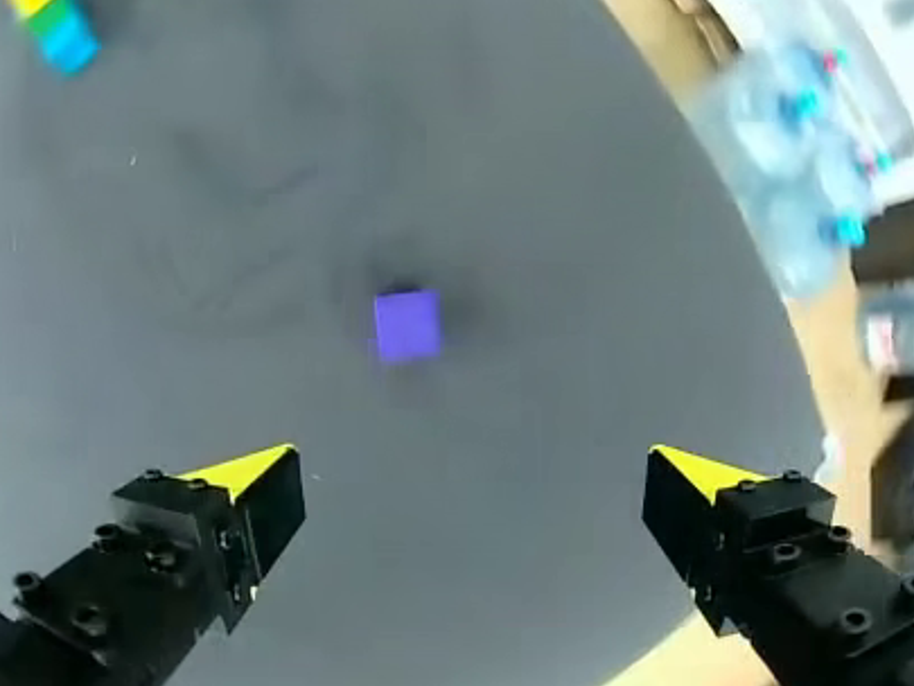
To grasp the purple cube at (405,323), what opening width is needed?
Close to 3.1 centimetres.

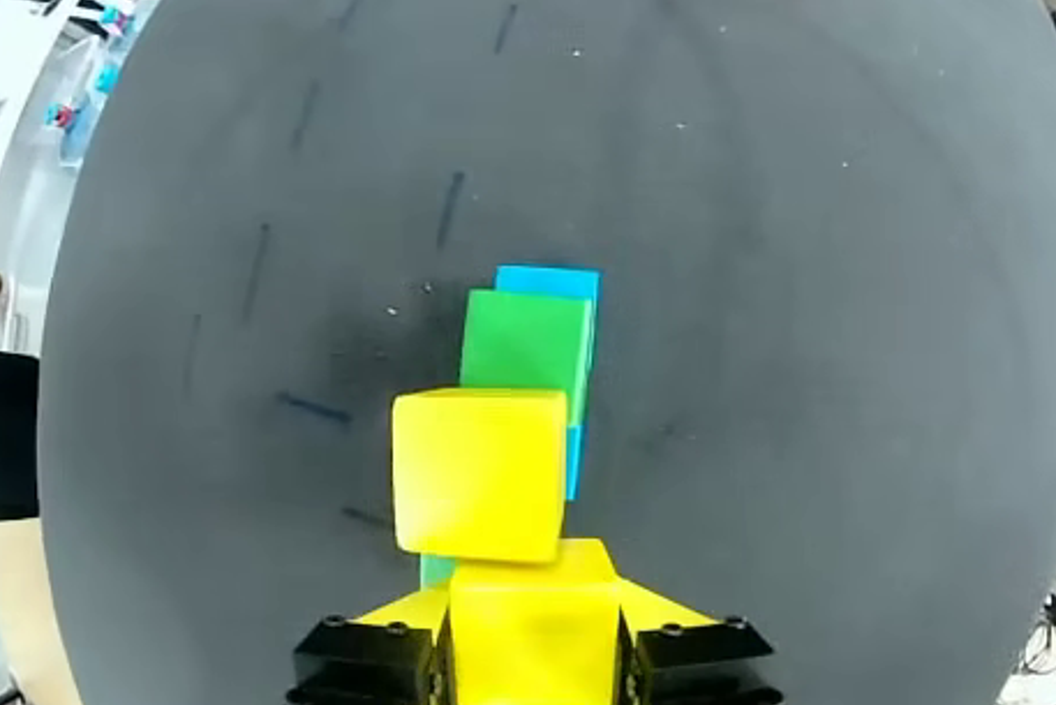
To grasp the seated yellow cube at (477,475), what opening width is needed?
Close to 3.2 centimetres.

